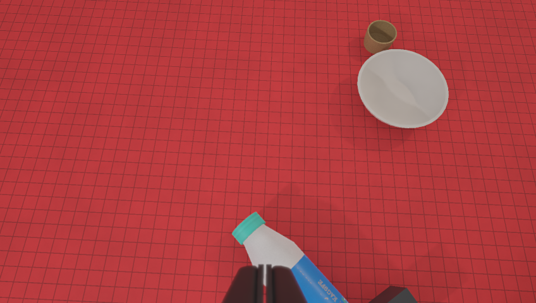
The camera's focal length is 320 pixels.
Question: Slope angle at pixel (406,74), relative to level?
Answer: approx. 42 degrees

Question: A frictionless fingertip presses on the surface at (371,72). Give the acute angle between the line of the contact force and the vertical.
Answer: approx. 52 degrees

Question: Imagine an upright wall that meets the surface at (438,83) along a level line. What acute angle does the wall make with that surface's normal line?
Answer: approx. 64 degrees

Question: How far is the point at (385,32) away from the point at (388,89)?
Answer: approx. 8 cm

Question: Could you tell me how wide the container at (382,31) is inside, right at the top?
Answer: approx. 3 cm

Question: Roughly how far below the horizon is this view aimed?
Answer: approx. 70 degrees

